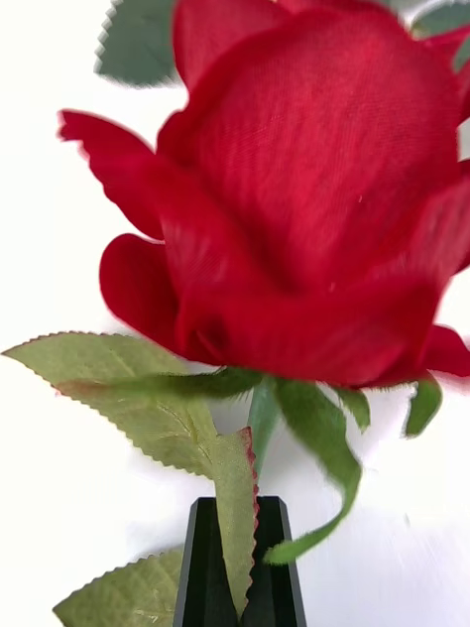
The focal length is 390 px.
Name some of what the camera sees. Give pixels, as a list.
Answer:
- gripped red rose (316,194)

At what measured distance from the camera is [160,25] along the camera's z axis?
0.114 metres

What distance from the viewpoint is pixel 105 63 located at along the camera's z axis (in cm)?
11.8

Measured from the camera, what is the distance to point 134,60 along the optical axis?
0.116 m

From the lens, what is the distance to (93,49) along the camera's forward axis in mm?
119

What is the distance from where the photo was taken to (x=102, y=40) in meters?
0.118

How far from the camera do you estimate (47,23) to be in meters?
0.120

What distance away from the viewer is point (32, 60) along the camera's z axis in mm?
121
